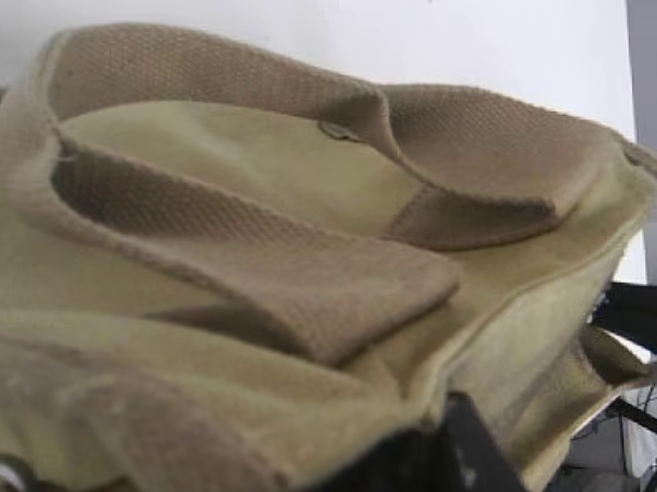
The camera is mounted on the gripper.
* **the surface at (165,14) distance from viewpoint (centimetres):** 32.2
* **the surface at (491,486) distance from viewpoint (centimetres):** 8.9
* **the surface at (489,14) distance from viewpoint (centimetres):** 50.6
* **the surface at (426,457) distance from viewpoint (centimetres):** 9.8
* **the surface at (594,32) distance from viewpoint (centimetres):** 63.1
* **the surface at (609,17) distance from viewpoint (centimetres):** 65.4
